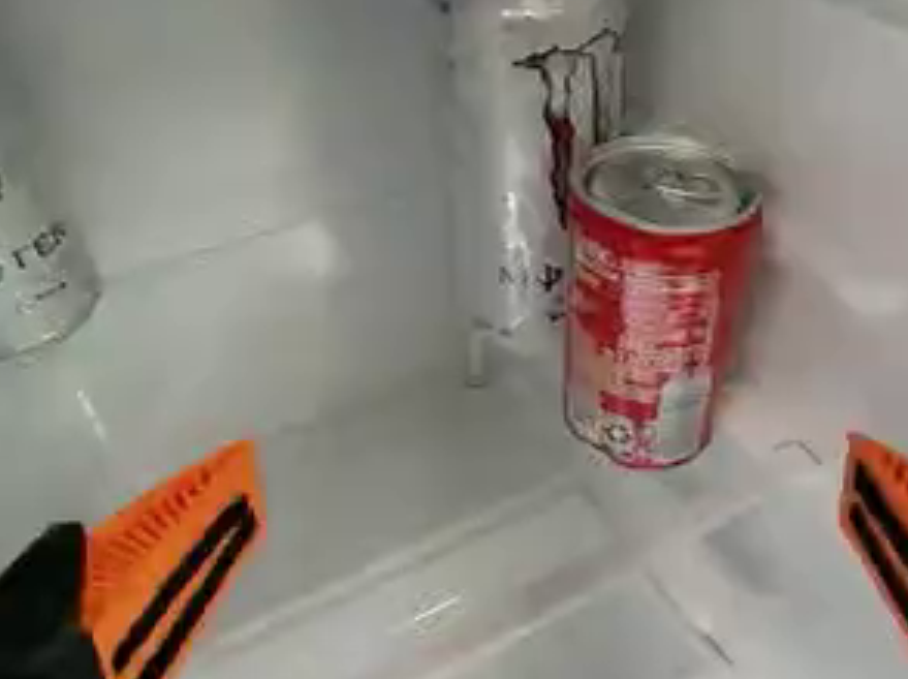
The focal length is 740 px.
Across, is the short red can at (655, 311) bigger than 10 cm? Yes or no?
No
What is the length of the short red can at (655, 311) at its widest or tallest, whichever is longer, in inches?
4.3 in
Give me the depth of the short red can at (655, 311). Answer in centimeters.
21.1 cm
